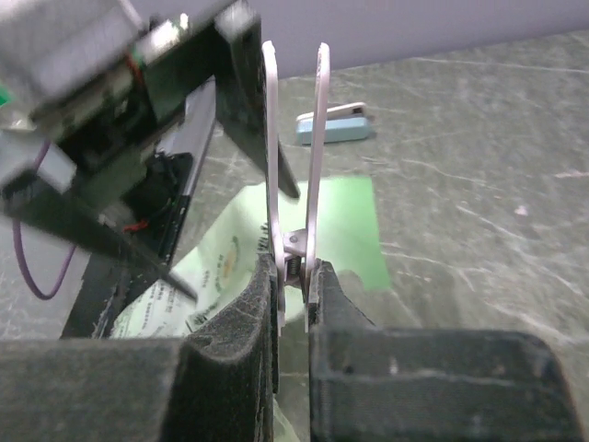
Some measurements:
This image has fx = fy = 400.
The point at x=513, y=206 is more remote from the camera than the point at x=252, y=54 by 9.5 in.
Between the point at x=292, y=123 and the point at x=511, y=326, the greater distance from the camera belongs to the point at x=292, y=123.
The point at x=581, y=268 appears at a camera distance of 15.0 in.
